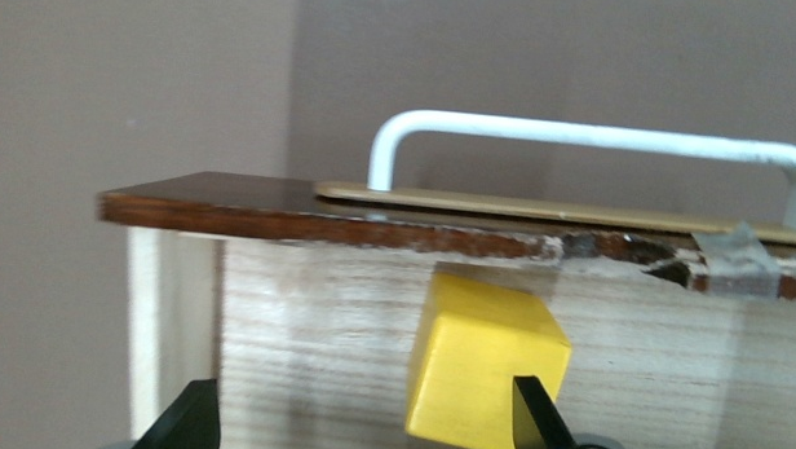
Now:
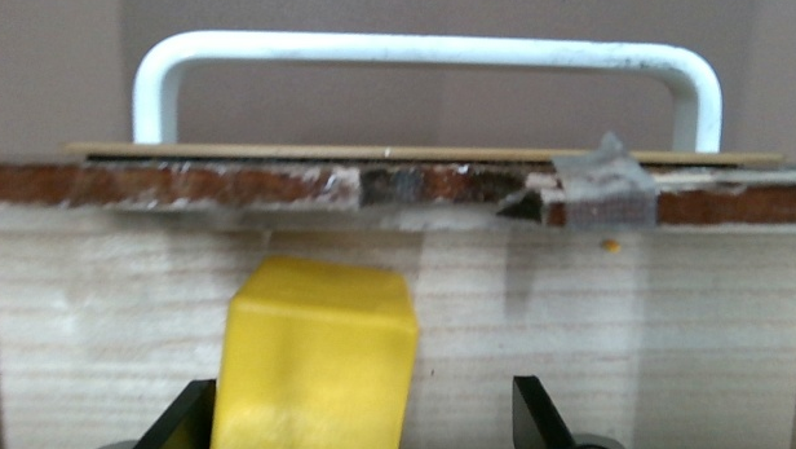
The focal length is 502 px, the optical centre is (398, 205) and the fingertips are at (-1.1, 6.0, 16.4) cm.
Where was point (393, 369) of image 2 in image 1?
[550, 376]
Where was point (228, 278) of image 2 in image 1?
[401, 286]
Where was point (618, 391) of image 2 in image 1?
[705, 411]
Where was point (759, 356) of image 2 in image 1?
out of view
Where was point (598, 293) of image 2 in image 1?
[699, 329]
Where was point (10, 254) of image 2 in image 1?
[241, 251]
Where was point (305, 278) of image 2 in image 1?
[475, 297]
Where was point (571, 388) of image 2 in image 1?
[665, 404]
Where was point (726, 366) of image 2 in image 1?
out of view
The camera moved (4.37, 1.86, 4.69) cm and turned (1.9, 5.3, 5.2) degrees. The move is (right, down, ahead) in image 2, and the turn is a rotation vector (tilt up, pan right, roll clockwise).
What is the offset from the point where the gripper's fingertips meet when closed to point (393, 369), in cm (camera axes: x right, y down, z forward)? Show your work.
Same point in image 1: (550, 376)
Lens distortion: small
Corrected for the turn = (550, 376) rotated by (-1.9, -5.3, -5.2) degrees = (517, 378)
Shift in x = 517 - 393 = 124 px
Pixels from centre = 517 - 398 = 119 px
Depth = (focal length * move right - pixels from centre * move ahead) / shift = (502 * 4.37 - 119 * 4.69) / 124 = (2193.74 - 558.11) / 124 = 1635.63 / 124 = 13.2 cm
Right of the camera = (x - centre x) * depth / focal length = (393 - 398) * 13.2 / 502 = -0.1 cm
Down from the camera = (y - centre y) * depth / focal length = (369 - 205) * 13.2 / 502 = 4.3 cm
From the fingertips = (right, down, depth) - fingertips = (-0.1, 4.3, 13.2) - (-1.1, 6.0, 16.4) = (1.0, -1.7, -3.2) cm
If I closed now, would that point be between the fingertips? no
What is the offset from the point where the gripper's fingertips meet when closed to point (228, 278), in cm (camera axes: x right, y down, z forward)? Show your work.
Same point in image 1: (401, 286)
Lens distortion: small
Corrected for the turn = (401, 286) rotated by (-1.9, -5.3, -5.2) degrees = (363, 305)
Shift in x = 363 - 228 = 135 px
Pixels from centre = 363 - 398 = -35 px
Depth = (focal length * move right - pixels from centre * move ahead) / shift = (502 * 4.37 - (-35) * 4.69) / 135 = (2193.74 - (-164.15)) / 135 = 2357.89 / 135 = 17.5 cm
Right of the camera = (x - centre x) * depth / focal length = (228 - 398) * 17.5 / 502 = -5.9 cm
Down from the camera = (y - centre y) * depth / focal length = (278 - 205) * 17.5 / 502 = 2.5 cm
From the fingertips = (right, down, depth) - fingertips = (-5.9, 2.5, 17.5) - (-1.1, 6.0, 16.4) = (-4.8, -3.5, 1.1) cm
If I closed now, would that point be between the fingertips? no
